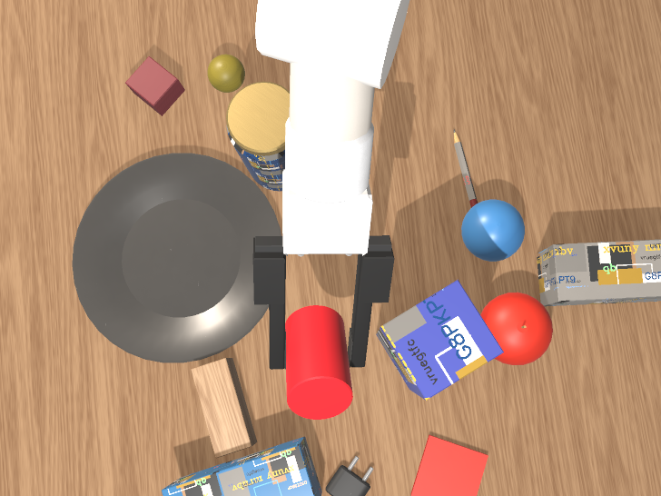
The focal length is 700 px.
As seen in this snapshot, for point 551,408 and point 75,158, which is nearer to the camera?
point 551,408

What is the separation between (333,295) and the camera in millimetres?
780

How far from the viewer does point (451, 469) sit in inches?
29.04

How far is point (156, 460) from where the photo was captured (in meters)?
0.761

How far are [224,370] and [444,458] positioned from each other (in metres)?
0.250

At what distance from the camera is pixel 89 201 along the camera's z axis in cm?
80.9

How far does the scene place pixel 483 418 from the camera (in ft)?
2.468

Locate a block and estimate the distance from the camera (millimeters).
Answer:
(223, 407), 726 millimeters

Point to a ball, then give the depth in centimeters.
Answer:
(226,73), 78.3 centimeters

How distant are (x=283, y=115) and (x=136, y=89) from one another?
225 mm

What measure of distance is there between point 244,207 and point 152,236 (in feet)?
0.364

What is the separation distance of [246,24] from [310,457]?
0.505m

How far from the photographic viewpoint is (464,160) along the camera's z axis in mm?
789

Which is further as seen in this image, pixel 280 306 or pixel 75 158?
pixel 75 158

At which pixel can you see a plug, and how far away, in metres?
(349, 486), 0.732 metres

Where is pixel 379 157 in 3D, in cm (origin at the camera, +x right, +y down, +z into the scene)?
(5.6, -10.4, 80.2)

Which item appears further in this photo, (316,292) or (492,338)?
(316,292)

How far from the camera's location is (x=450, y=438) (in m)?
0.750

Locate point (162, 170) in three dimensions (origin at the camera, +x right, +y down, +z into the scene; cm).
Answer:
(-19.1, -8.8, 79.5)

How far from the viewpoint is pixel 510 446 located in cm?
74.6
